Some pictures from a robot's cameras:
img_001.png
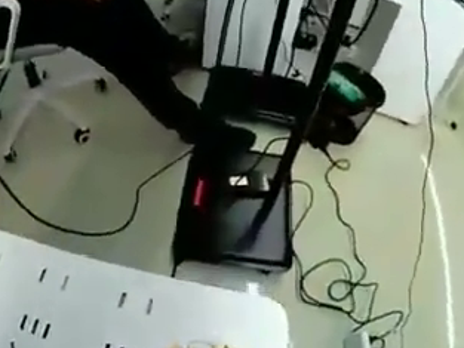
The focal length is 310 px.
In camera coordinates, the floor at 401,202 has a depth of 47.2 inches.
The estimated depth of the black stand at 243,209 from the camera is 38.8 inches.
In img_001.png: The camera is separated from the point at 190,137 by 45.8 inches.
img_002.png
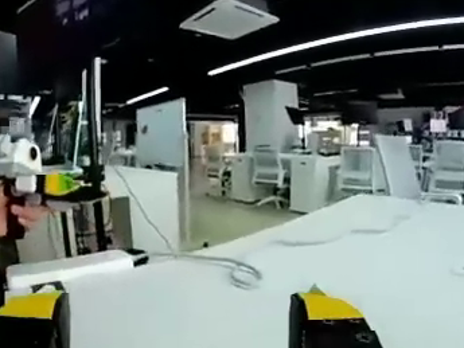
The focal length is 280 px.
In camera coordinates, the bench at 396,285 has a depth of 14.5 inches.
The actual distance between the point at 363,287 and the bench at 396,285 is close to 2.4 inches.
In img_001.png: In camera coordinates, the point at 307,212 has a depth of 42.9 inches.
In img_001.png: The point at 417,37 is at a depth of 45.3 inches.
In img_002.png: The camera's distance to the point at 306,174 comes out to 143.5 inches.
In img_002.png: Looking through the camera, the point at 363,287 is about 14.8 inches away.
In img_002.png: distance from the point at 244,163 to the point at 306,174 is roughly 44.1 inches
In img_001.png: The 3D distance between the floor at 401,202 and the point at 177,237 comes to 37.0 inches.
